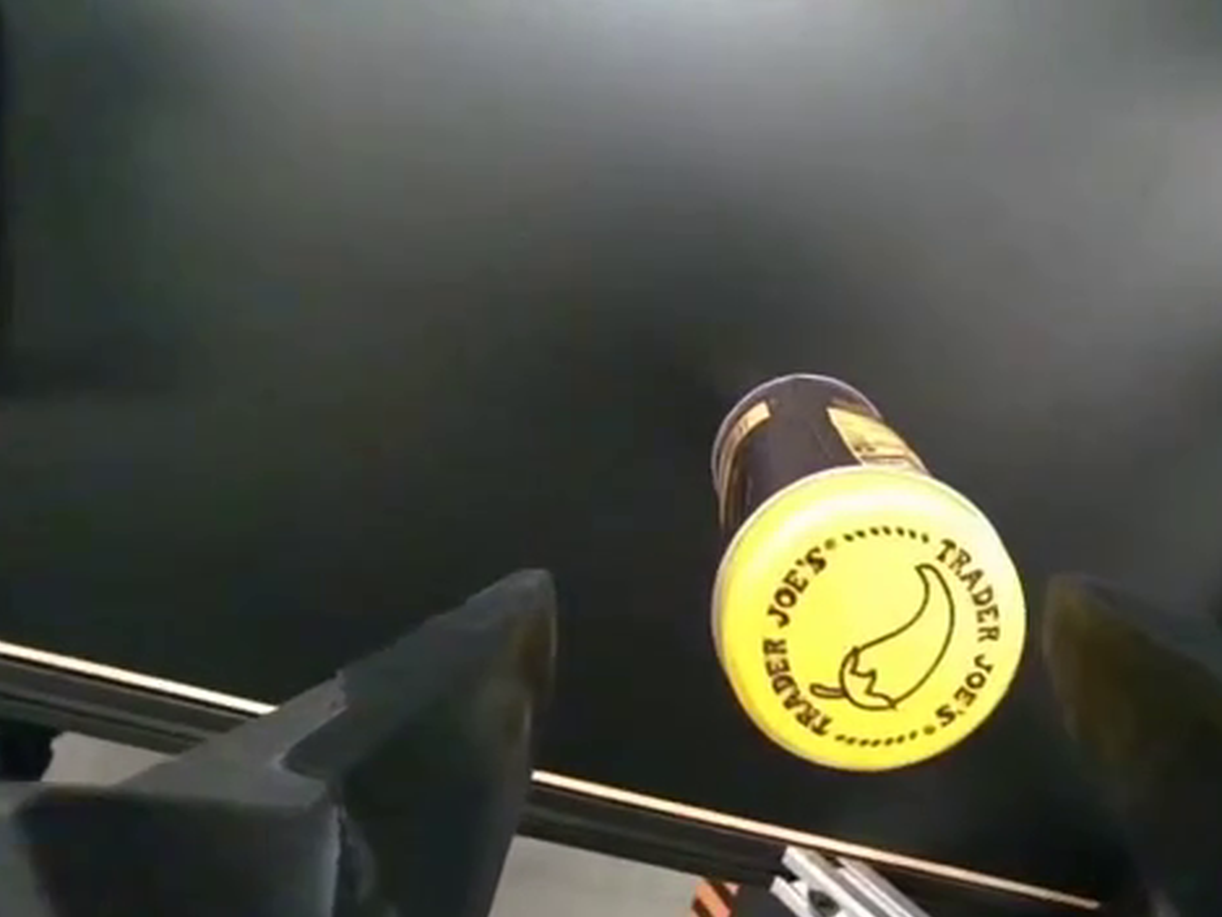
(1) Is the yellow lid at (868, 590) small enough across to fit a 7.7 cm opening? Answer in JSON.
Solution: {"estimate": true}
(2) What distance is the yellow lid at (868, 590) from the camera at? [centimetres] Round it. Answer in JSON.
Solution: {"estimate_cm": 13}
